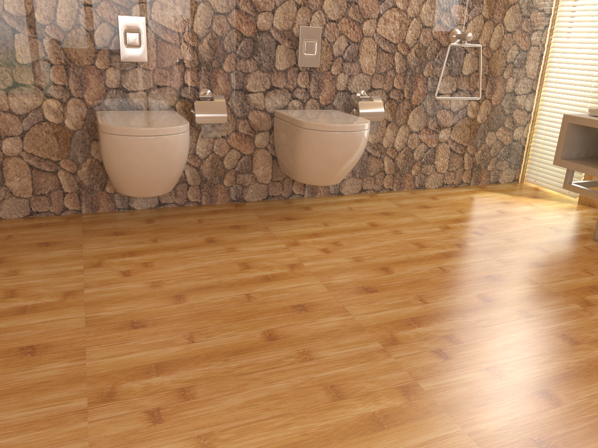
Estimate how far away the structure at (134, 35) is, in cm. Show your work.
Edges: (131, 16), (134, 62)
Real span ≈ 21.0 cm
Apparent span = √((134 − 131)² + (62 − 16)²) = 46 px
Focal length ≈ 520 px
Depth = focal length × real span / apparent span = 520 × 21.0 / 46 = 237.4 cm
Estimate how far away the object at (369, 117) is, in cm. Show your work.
Edges: (370, 111), (370, 134)
Real span ≈ 12.8 cm
Apparent span = 134 − 111 = 23 px
Depth = focal length × real span / apparent span = 520 × 12.8 / 23 = 289.4 cm
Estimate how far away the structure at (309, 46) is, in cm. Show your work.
Edges: (310, 26), (308, 67)
Real span ≈ 21.2 cm
Apparent span = √((310 − 308)² + (67 − 26)²) = 41 px
Depth = focal length × real span / apparent span = 520 × 21.2 / 41 = 268.9 cm
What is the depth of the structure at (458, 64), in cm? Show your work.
Edges: (457, 29), (455, 99)
Real span ≈ 40.9 cm
Apparent span = √((457 − 455)² + (99 − 29)²) = 70 px
Depth = focal length × real span / apparent span = 520 × 40.9 / 70 = 303.8 cm
